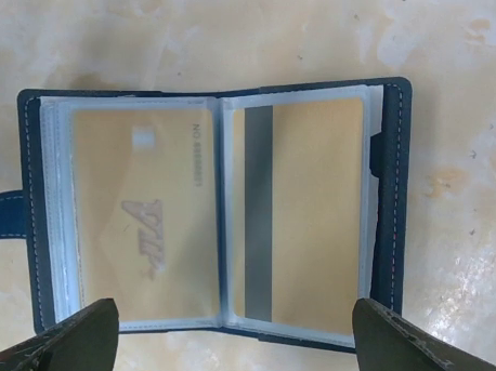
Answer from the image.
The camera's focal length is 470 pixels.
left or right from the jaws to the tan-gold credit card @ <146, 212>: left
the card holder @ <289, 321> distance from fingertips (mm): 41
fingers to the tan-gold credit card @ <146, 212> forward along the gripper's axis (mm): 45
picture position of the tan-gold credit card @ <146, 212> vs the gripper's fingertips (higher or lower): higher
